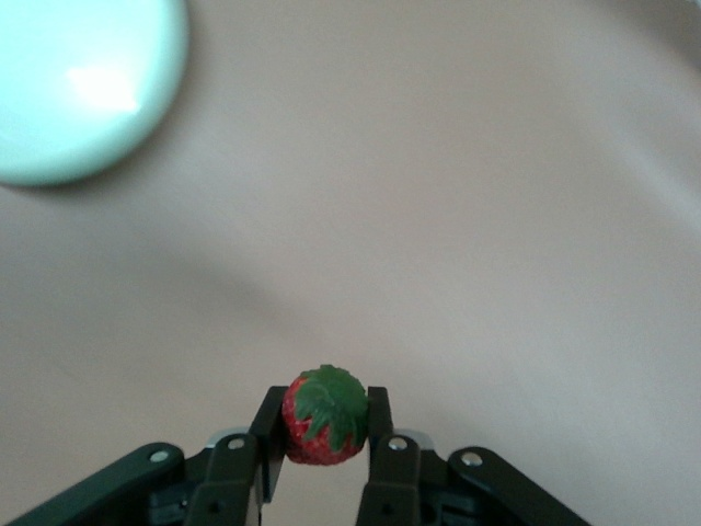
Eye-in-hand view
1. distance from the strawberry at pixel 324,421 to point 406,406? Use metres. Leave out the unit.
0.185
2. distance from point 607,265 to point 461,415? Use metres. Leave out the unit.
0.150
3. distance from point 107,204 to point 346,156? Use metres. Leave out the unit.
0.171
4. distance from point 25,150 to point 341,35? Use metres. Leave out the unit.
0.230
